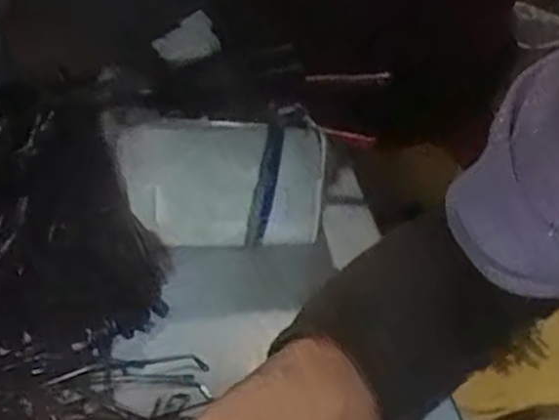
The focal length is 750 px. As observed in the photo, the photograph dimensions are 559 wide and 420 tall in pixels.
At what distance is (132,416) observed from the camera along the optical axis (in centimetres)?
34.6

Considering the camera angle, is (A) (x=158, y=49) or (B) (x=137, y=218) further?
(A) (x=158, y=49)

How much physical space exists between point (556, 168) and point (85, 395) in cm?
23.1

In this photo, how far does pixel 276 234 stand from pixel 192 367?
118mm

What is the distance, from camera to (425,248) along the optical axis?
0.343 metres

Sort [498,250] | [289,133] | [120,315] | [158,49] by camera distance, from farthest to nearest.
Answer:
1. [158,49]
2. [289,133]
3. [120,315]
4. [498,250]

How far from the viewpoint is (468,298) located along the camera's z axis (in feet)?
1.104

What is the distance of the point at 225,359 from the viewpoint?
16.30 inches

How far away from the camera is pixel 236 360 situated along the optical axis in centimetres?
41.7

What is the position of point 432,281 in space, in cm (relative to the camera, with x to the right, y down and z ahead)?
(6.9, 3.2, 33.5)

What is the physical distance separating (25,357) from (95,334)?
0.035 metres

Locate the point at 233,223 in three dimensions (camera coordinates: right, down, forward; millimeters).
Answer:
(-28, 8, 460)

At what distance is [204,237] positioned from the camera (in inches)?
18.08

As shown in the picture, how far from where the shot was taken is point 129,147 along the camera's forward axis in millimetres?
426

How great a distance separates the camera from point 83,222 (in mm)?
429

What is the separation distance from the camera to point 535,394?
626 mm

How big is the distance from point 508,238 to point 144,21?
0.409 metres

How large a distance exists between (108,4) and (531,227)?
387 millimetres

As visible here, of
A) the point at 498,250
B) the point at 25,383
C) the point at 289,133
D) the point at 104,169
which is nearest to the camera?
the point at 498,250

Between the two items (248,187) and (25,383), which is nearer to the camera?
(25,383)

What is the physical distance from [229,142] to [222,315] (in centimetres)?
10.1

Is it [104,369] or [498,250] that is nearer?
[498,250]

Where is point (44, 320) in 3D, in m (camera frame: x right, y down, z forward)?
(-0.119, 0.056, 0.382)
